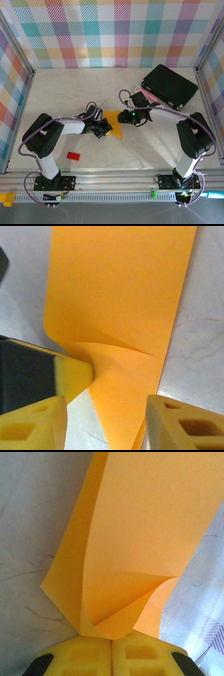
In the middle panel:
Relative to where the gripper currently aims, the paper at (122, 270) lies 1.1 cm right and 3.8 cm up.
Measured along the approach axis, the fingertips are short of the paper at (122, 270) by 8.1 cm.
